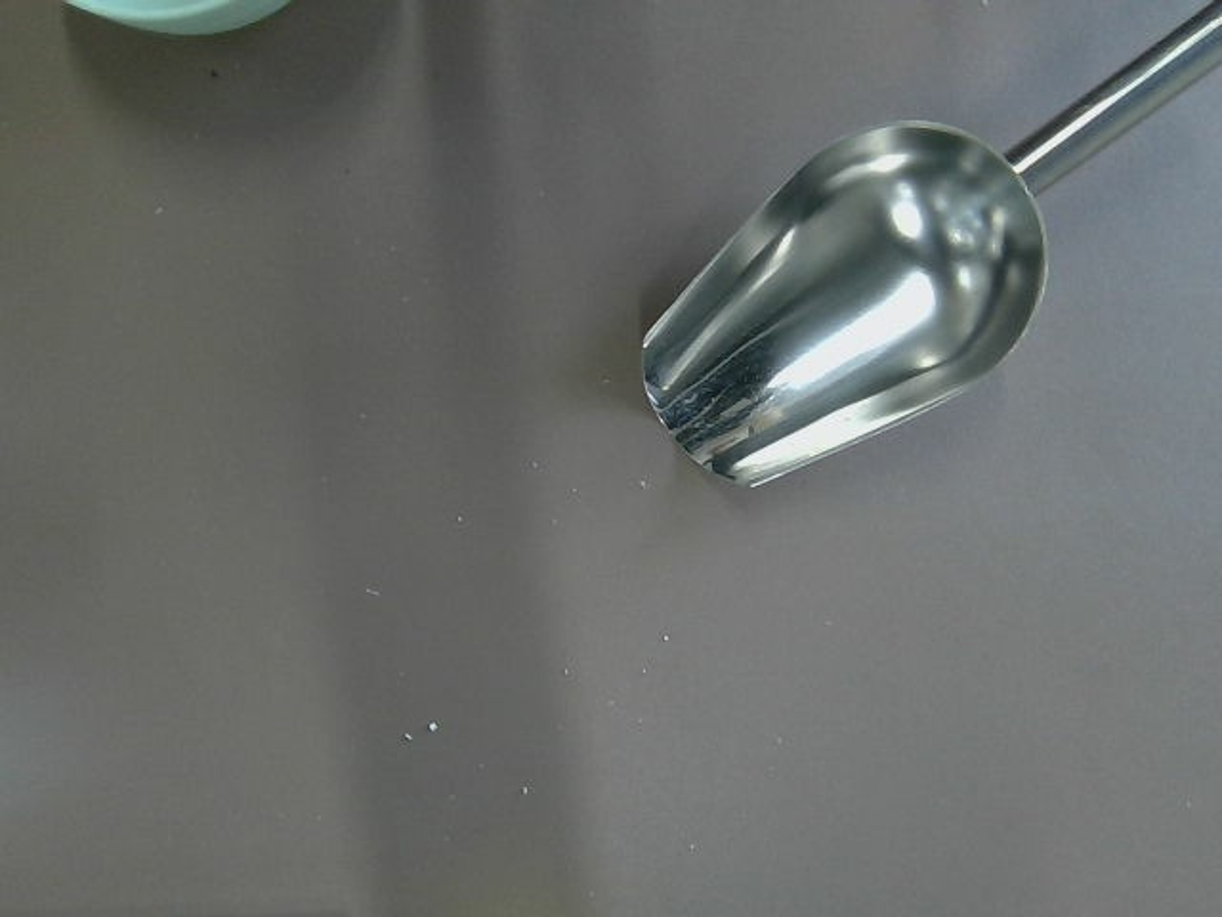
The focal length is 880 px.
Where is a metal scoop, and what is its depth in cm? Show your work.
Pixel: (850, 297)
Edges: (896, 124), (1009, 349)
Apparent size = sqrt((1009 - 896)**2 + (349 - 124)**2) = 252 px
Actual size ~ 8.7 cm
Distance from the camera = focal length * actual size / apparent size = 880 * 8.7 / 252 = 30.4 cm
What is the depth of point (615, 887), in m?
0.361
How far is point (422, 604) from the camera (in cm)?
35.8
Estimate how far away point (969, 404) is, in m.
0.344
